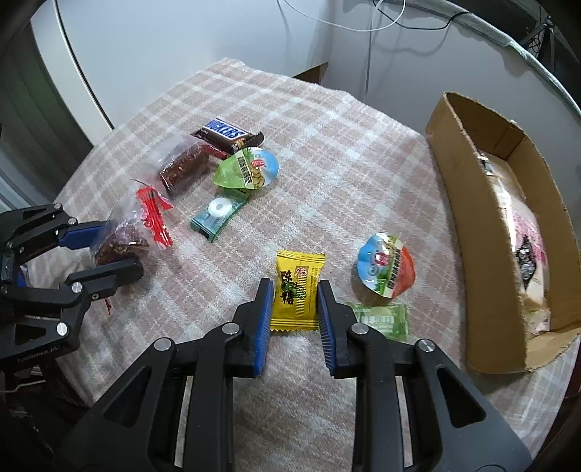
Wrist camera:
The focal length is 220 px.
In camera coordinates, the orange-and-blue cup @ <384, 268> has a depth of 12.3 cm.
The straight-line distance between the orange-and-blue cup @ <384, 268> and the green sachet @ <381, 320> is 3.3 cm.
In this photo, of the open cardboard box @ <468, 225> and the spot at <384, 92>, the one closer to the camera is the open cardboard box @ <468, 225>.
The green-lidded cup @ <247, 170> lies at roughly 15.6 cm from the camera.
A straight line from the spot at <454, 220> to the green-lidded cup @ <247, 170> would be 17.6 cm long.
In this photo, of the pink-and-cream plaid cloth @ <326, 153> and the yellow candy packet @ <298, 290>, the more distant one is the pink-and-cream plaid cloth.
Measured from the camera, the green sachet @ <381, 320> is 12.3 cm away.
